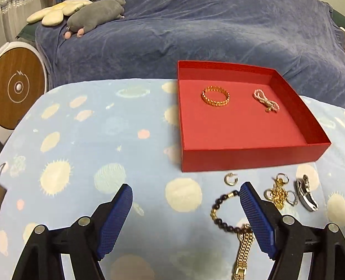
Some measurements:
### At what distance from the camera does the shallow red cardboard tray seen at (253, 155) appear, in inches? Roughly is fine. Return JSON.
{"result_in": 8}

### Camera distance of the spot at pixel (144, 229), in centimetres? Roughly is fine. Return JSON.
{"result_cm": 18}

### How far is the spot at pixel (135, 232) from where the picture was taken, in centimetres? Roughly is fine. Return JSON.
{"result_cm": 17}

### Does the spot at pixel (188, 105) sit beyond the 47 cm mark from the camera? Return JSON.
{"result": false}

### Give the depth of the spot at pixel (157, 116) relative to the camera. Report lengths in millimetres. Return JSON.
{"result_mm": 297}

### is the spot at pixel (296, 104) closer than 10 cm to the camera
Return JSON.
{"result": false}

